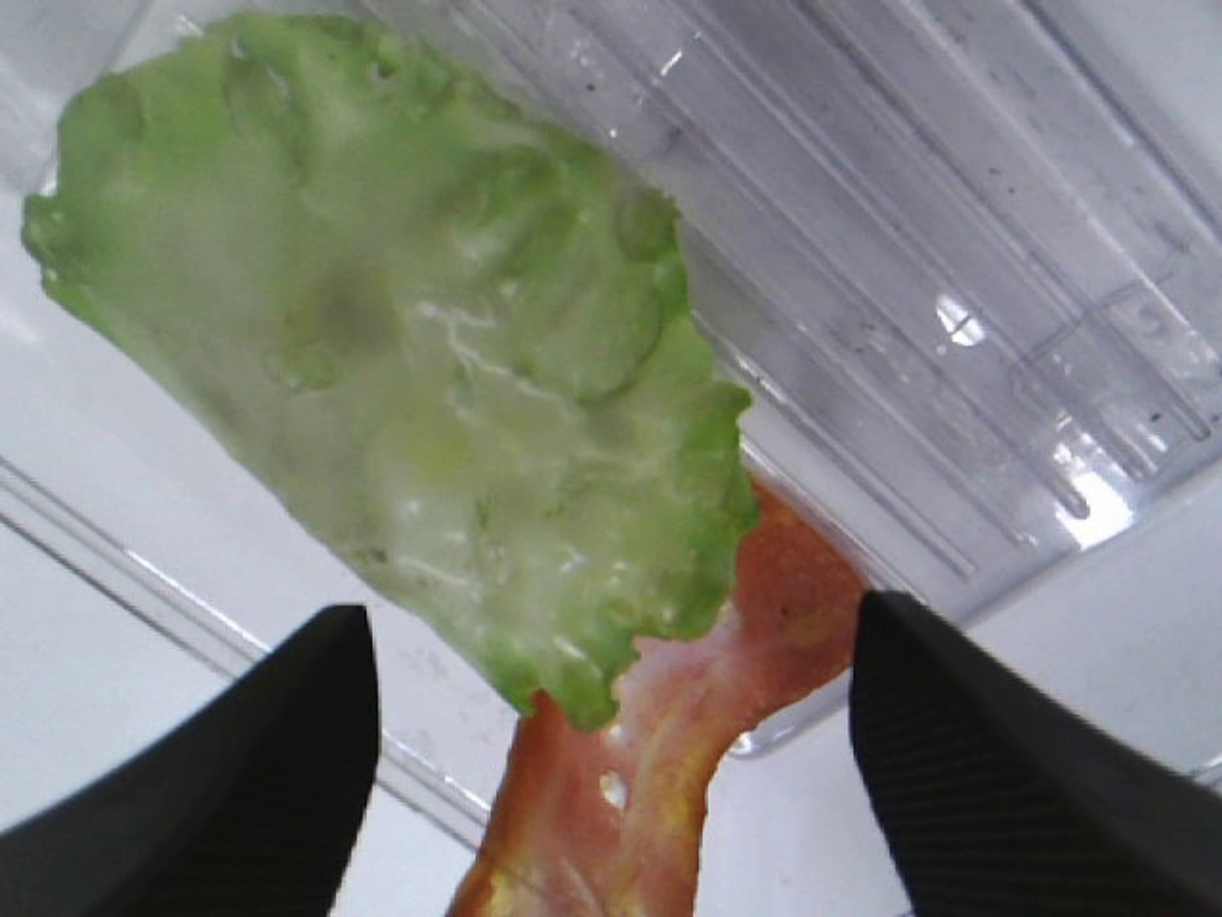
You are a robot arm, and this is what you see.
Prompt: Is the lettuce the wrong answer to 'which is more to the right in this image, the lettuce or the bacon?'
Response: Yes

Prompt: If the lettuce and the bacon were swept rightward together in the camera's view, which of the lettuce or the bacon would be at the back, liable to be bumped from behind?
Response: The lettuce

Prompt: If the photo is cropped starting at the lower edge, would the lettuce be removed before the bacon?
Response: No

Prompt: If you index the photo as a matrix with rows counted from the top, does the bacon sit in an earlier row than the lettuce?
Response: No

